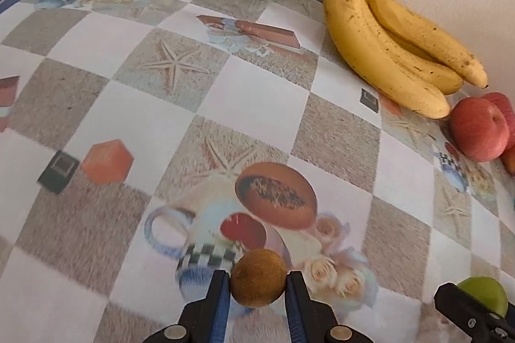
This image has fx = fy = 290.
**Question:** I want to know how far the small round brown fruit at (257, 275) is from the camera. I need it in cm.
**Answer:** The small round brown fruit at (257, 275) appears at a camera distance of 11.1 centimetres.

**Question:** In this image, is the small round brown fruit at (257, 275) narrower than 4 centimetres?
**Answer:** Yes

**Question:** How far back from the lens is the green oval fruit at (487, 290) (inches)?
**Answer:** The distance from the camera to the green oval fruit at (487, 290) is 5.3 inches.

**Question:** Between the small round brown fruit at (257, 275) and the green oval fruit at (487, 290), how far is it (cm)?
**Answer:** Measured point to point, the green oval fruit at (487, 290) and the small round brown fruit at (257, 275) are 15.5 centimetres apart.

